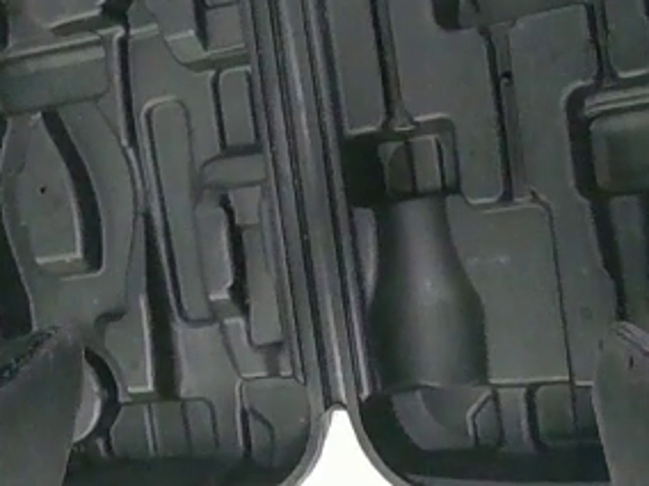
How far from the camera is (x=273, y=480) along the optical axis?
0.298 m

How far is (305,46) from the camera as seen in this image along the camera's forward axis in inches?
11.09

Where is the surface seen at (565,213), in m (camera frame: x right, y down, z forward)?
(0.070, -0.009, 0.258)

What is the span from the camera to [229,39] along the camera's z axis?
0.988ft

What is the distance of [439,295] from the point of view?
27.6cm

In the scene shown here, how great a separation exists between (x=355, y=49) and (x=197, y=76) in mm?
58

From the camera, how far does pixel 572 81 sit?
0.250 metres

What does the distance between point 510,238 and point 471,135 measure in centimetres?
3.3

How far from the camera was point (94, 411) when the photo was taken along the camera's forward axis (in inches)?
12.53

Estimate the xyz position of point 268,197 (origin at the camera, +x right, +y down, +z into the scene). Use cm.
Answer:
(-1.8, -1.5, 29.5)

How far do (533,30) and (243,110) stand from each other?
10.0 centimetres

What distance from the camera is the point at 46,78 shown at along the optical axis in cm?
31.5

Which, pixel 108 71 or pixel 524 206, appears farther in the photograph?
pixel 108 71

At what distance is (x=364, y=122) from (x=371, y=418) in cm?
9.4

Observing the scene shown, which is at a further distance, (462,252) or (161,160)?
(161,160)

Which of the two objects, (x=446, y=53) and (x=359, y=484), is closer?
(x=446, y=53)

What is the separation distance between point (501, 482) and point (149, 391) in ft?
0.411

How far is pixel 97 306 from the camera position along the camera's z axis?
0.321 metres

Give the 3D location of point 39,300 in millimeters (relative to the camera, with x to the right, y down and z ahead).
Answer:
(-105, 21, 332)

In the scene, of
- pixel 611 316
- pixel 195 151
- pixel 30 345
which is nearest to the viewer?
pixel 30 345

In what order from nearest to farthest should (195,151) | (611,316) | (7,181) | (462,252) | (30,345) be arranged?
(30,345)
(611,316)
(462,252)
(195,151)
(7,181)

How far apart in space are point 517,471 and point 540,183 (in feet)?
0.285

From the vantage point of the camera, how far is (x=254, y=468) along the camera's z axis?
1.005 ft
